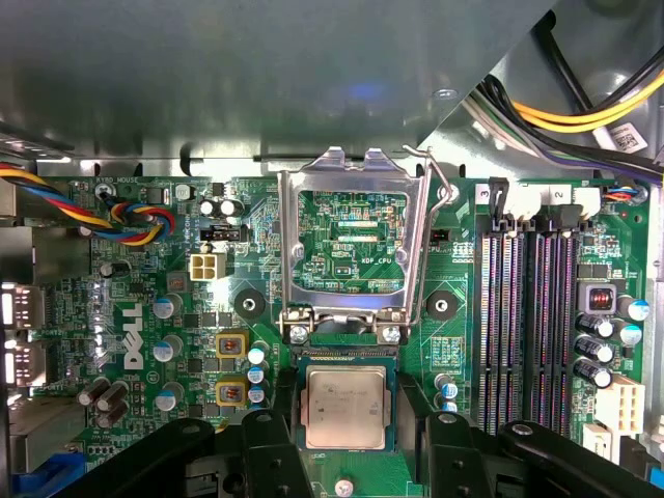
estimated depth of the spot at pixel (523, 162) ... 0.166 meters
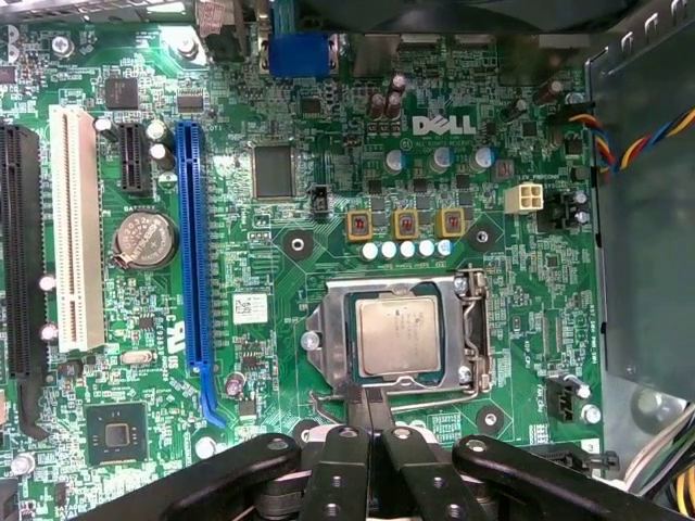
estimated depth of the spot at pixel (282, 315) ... 0.170 meters
